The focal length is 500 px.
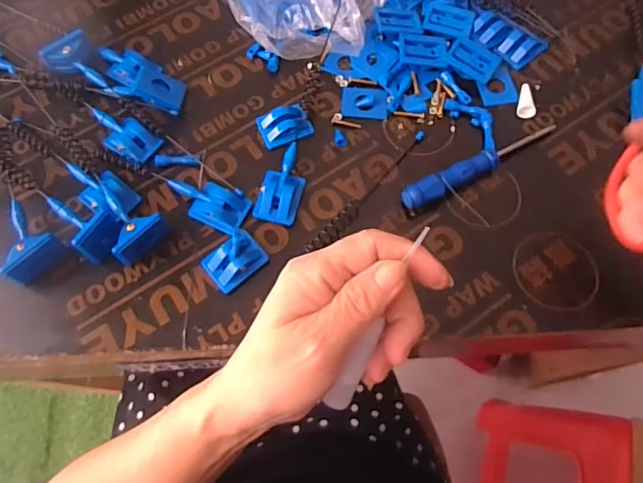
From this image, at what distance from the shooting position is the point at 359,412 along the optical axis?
0.552 meters

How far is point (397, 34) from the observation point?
1.533 ft

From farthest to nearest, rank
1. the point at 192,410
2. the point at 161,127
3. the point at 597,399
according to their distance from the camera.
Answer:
the point at 597,399, the point at 161,127, the point at 192,410

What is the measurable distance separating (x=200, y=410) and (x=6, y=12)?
18.46 inches

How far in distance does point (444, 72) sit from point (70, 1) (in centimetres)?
38.8

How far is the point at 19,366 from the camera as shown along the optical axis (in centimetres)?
38.4

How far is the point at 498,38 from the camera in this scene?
47.1 cm

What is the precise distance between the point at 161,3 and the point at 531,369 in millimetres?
1009

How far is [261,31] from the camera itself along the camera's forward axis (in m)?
0.459

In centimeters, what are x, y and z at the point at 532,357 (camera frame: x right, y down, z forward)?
(42.9, 23.4, 107.4)

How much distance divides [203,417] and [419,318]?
12.7 cm

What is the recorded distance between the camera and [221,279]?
38.8 cm

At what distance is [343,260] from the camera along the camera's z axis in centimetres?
26.0

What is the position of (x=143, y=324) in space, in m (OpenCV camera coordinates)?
(-0.137, 0.063, 0.383)

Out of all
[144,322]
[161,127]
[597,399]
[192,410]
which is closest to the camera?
[192,410]

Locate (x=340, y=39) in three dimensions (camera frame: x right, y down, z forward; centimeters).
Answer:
(1.8, -19.2, 46.8)

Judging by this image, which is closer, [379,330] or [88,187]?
[379,330]

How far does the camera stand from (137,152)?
0.427 metres

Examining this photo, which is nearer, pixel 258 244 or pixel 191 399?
pixel 191 399

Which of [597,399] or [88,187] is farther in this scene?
[597,399]

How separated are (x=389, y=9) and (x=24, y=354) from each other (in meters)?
0.438

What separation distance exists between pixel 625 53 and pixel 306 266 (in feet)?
1.353

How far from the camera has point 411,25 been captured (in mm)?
471
